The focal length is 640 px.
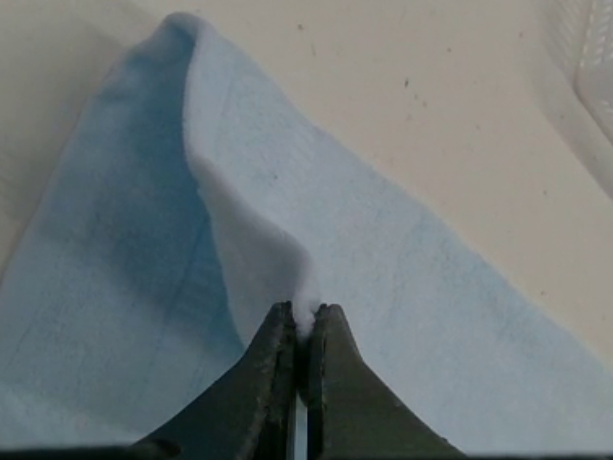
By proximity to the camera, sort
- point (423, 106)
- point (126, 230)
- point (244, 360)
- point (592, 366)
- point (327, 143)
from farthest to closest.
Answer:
1. point (592, 366)
2. point (423, 106)
3. point (327, 143)
4. point (126, 230)
5. point (244, 360)

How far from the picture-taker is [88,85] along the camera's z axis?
0.759 feet

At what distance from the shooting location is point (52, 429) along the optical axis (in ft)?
0.73

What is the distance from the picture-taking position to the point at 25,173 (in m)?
0.22

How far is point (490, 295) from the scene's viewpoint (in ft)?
1.28

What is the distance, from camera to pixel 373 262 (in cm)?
32.2

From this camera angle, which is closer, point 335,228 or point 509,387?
point 335,228

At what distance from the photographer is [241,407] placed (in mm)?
87

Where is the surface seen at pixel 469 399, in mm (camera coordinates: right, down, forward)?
(96, 99, 371)

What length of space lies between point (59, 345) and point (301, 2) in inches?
7.27

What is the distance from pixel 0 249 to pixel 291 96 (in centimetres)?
14.0

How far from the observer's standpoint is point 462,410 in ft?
1.21

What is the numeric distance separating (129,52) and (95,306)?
0.311ft

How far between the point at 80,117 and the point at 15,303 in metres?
0.07

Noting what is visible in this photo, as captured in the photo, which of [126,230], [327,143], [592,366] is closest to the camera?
[126,230]

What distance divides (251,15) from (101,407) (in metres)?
0.17

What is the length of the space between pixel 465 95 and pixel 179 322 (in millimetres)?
229

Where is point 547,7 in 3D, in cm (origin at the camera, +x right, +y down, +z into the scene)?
(17.9, -16.6, 45.3)

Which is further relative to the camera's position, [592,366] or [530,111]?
[592,366]

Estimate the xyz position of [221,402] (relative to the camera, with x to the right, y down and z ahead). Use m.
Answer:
(-0.012, 0.024, 0.089)

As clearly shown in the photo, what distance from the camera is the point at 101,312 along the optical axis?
23.3cm

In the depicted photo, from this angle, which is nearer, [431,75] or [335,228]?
[335,228]

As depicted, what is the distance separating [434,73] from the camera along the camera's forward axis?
0.36 m
